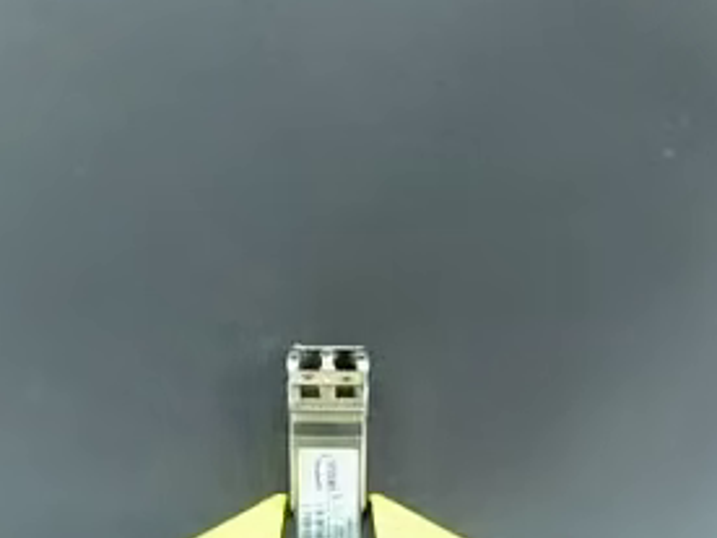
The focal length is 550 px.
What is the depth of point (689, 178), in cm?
9.9
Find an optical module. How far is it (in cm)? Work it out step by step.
Location: (326, 435)
Endpoints: (289, 479), (367, 479)
Span in pixels = 367 − 289 = 78 px
Physical span ≈ 1.5 cm
Distance from the camera = focal length × physical span ÷ span in pixels = 550 × 1.5 ÷ 78 = 10.6 cm
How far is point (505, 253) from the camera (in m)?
0.103
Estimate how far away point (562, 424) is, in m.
0.102
